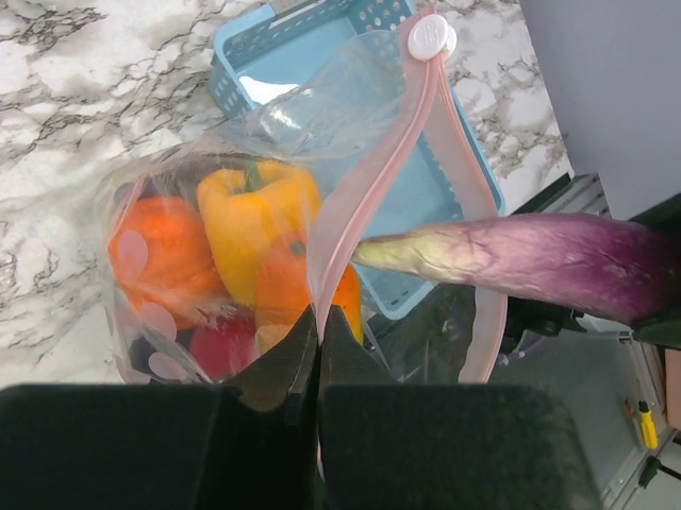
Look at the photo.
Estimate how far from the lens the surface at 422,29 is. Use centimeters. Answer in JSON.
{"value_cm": 13.9}
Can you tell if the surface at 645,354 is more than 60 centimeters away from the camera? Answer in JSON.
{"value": true}
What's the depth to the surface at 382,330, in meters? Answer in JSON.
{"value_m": 0.500}
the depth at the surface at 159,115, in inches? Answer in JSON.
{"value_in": 14.9}
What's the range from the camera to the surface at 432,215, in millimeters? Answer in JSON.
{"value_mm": 530}
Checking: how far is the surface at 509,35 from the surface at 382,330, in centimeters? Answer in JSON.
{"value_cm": 47.2}
